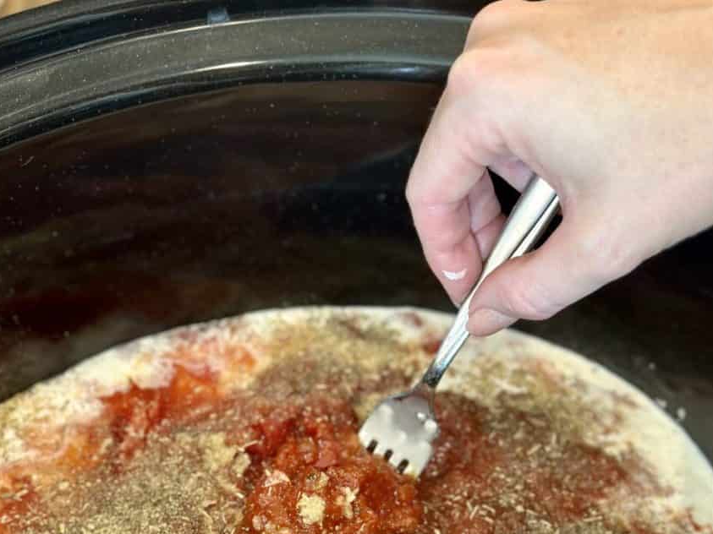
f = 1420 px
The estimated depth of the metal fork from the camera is 45.5 centimetres.
